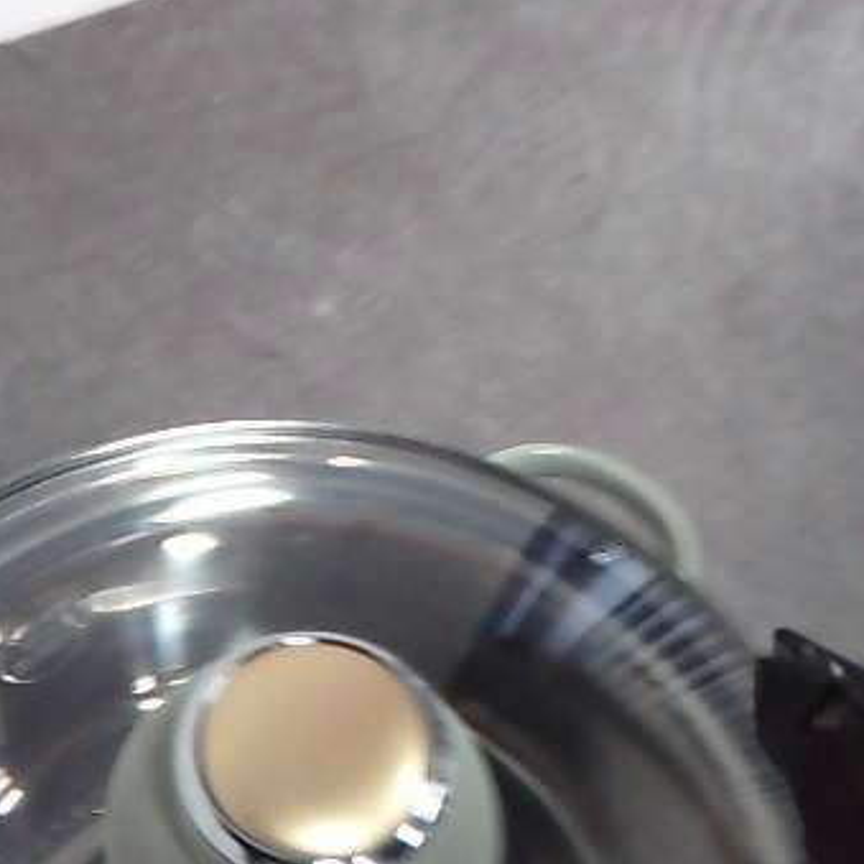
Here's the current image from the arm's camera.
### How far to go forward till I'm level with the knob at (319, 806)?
4 cm from the fingertips.

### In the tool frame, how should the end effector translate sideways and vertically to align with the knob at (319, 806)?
The gripper should go 1 cm to the left and 5 cm down.

